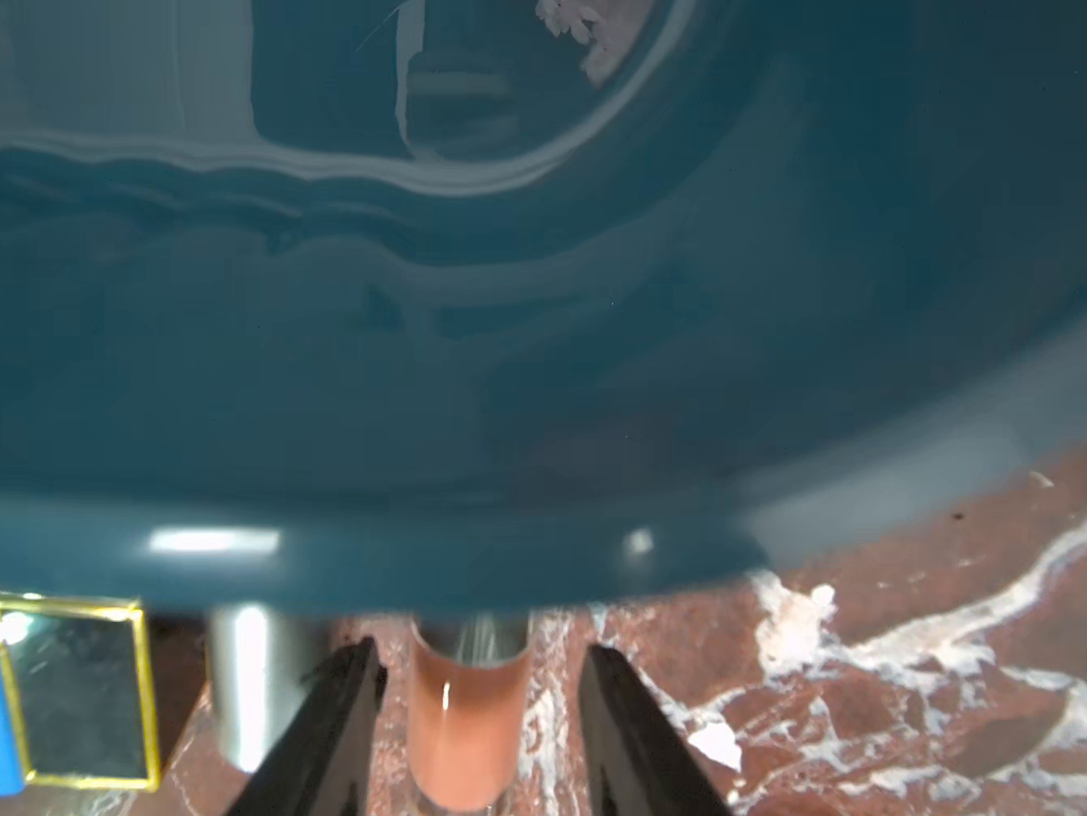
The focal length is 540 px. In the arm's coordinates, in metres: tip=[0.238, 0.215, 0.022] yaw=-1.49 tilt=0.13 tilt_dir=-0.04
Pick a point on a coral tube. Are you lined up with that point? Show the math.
Coral tube: at (465, 709)
Going straight down, the gripper lands at: (480, 666)
Offset right in the image: about -0.002 m
Offset up in the image: about -0.005 m
Image right, in the arm's axes = (cos(yaw), sin(yaw)) = (cos(-1.49), sin(-1.49)) = (0.081, -0.997)
Image up, in the arm's axes = (-sin(yaw), cos(yaw)) = (0.997, 0.081)
Move = offset right * image right + offset up * image up = -0.002 * (0.081, -0.997) + (-0.005) * (0.997, 0.081) = (-0.005, 0.002) m
New position = tip + move = (0.238, 0.215) + (-0.005, 0.002) = (0.233, 0.217) m
Length of the move = sqrt((-0.005)^2 + 0.002^2) = 0.005 m
Lined up (within 0.02 m)? 0.005 < 0.02, so yes
